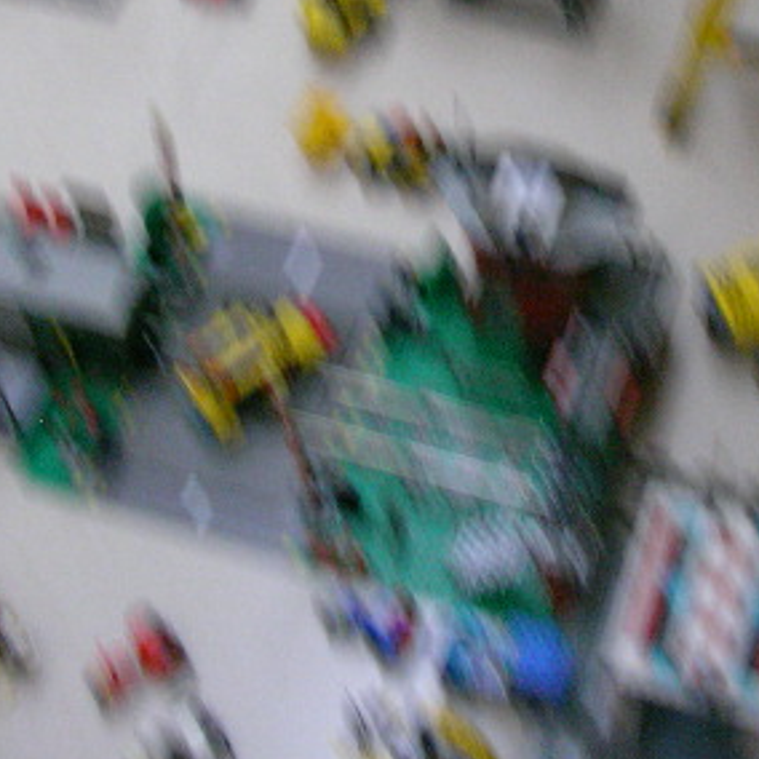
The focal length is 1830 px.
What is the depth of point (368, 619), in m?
1.194
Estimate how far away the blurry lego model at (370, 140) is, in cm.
140.5
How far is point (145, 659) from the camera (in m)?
1.187
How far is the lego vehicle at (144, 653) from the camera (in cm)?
120.2
